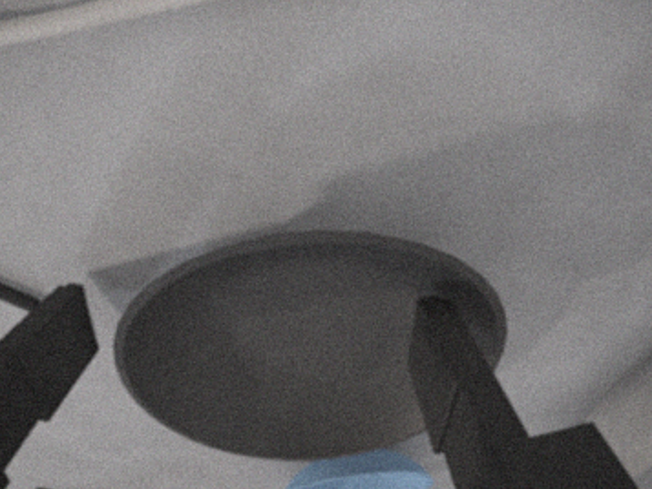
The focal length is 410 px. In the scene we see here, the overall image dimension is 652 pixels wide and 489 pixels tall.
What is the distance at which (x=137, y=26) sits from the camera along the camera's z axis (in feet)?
0.247

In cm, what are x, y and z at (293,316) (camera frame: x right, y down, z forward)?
(-1.1, 2.4, 13.1)

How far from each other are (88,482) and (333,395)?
26.1 centimetres

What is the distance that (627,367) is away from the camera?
0.213m

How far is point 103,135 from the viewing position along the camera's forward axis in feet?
0.298

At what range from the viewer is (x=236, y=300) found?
4.89 inches

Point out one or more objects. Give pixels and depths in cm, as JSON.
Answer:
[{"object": "bowl", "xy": [294, 342], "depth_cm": 13.9}]

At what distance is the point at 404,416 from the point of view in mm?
155

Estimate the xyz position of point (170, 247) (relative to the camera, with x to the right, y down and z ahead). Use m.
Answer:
(-0.046, 0.001, 0.114)

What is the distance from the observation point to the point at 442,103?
9.5 centimetres

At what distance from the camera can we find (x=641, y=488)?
16.08 inches

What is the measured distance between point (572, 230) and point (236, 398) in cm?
14.2

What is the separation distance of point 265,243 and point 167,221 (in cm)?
4.1

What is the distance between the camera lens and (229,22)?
7.8 cm
